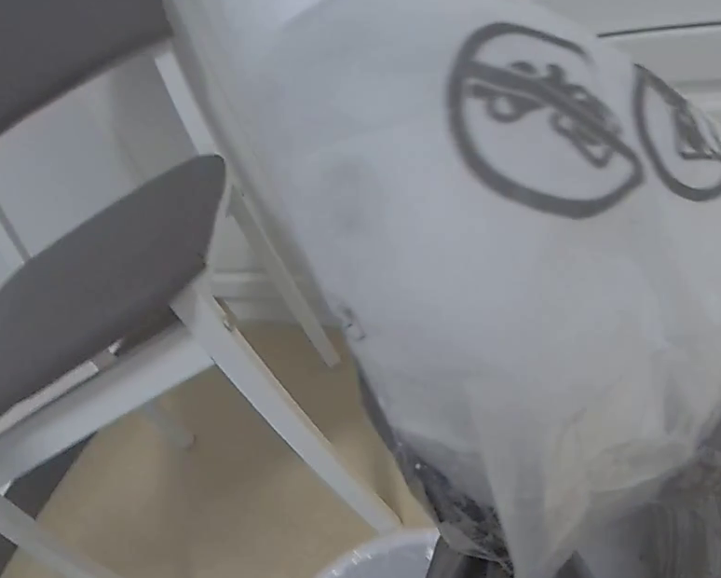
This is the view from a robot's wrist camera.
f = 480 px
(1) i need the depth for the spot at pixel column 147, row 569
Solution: 0.731 meters.
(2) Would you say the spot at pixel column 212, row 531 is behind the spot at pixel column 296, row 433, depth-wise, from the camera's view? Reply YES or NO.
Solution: YES.
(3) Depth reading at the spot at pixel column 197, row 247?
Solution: 0.385 meters.
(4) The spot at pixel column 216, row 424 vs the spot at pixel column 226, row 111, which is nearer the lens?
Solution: The spot at pixel column 226, row 111.
